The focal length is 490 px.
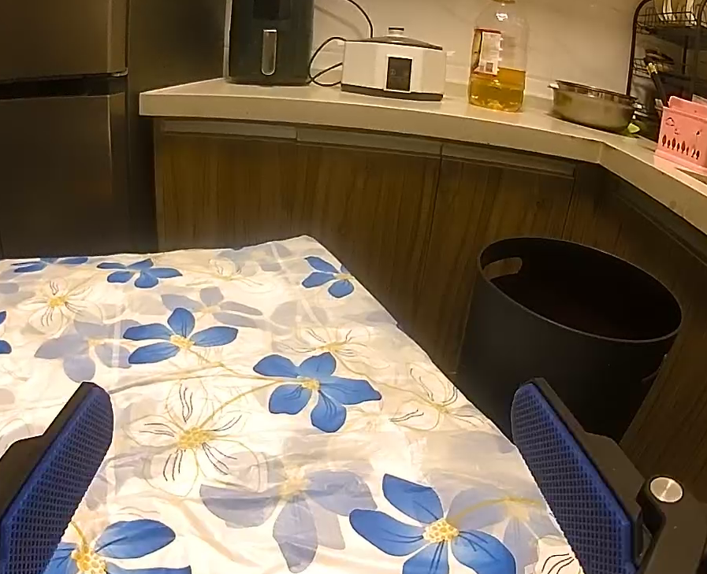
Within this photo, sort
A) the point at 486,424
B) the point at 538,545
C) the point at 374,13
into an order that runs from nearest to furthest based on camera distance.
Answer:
the point at 538,545 → the point at 486,424 → the point at 374,13

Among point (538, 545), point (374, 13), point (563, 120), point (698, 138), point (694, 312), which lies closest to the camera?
point (538, 545)

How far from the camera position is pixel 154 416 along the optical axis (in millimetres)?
316

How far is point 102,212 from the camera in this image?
89.3 cm

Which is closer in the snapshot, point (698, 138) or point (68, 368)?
point (68, 368)

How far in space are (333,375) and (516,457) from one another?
0.539ft

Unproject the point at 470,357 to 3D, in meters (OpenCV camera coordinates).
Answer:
(0.115, 0.069, 0.466)

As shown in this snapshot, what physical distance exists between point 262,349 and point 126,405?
0.428ft

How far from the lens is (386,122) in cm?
89.8

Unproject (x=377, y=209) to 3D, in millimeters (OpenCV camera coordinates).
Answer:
(51, -158, 992)

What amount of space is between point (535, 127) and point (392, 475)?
0.82m

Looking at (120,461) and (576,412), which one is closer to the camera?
(120,461)

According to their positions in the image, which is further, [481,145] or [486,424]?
[481,145]

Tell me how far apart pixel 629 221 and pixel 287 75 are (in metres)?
0.88

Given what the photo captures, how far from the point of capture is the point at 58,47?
2.408ft

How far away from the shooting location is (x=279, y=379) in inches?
14.93

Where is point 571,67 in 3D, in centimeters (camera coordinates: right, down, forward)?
(69.9, -67.0, 130.8)

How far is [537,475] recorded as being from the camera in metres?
0.10

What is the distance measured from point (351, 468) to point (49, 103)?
2.986 ft

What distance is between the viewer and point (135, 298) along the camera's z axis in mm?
458

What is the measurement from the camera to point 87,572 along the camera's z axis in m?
0.20

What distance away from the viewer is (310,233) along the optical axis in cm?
102.5

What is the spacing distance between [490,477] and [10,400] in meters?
0.35
